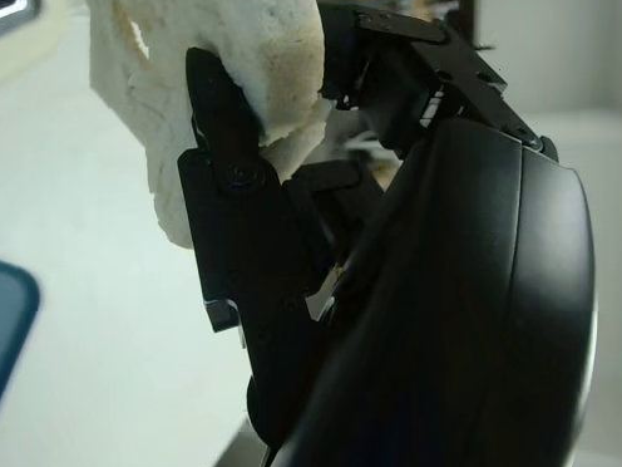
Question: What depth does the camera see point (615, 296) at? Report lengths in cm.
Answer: 332.9

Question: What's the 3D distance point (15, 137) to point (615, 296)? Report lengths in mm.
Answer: 4291

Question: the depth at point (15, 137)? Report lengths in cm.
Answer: 34.9

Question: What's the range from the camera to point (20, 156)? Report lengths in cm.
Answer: 35.4

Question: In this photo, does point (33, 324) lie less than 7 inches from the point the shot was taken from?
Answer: No.

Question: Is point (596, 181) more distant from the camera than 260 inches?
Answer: No.

